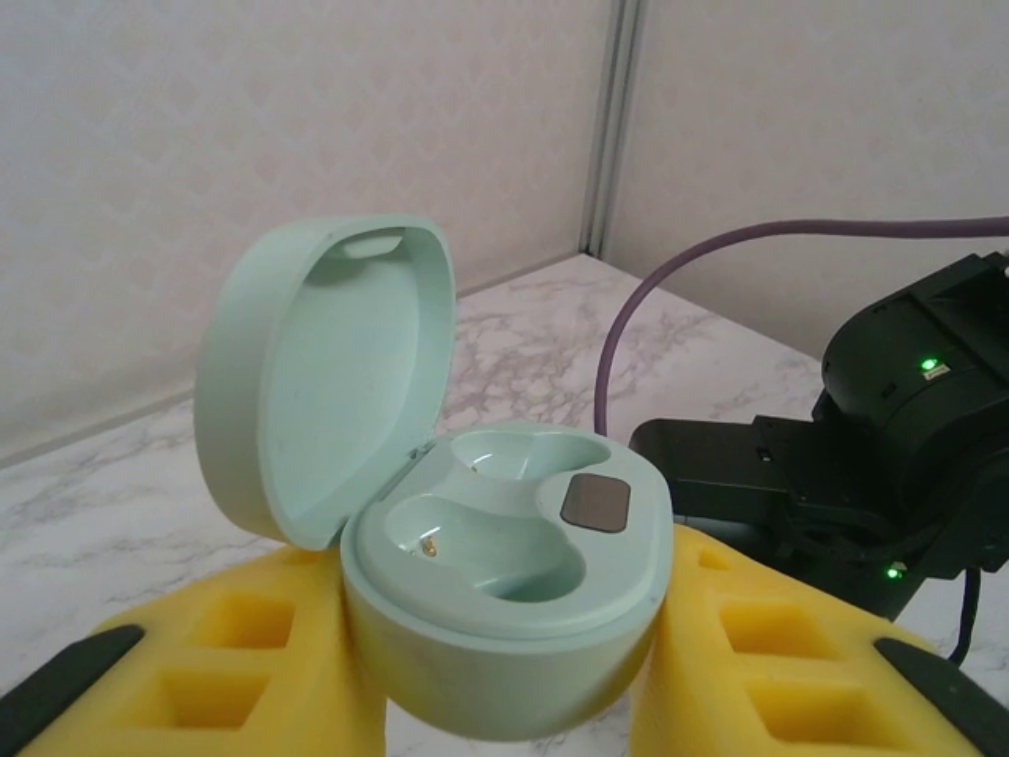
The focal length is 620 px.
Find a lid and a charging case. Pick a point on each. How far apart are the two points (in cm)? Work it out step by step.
Lid: at (323, 366), depth ~ 8.4 cm
Charging case: at (506, 548), depth ~ 7.7 cm
Offset in the image plane ~ 3.4 cm
Depth offset = 8.4 - 7.7 = 0.7 cm
Straight-line distance = sqrt(offset in the image plane**2 + depth offset**2) = sqrt(3.4**2 + 0.7**2) = 3.5 cm
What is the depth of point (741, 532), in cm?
22.9
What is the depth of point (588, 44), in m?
0.788
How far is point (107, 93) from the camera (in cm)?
46.0
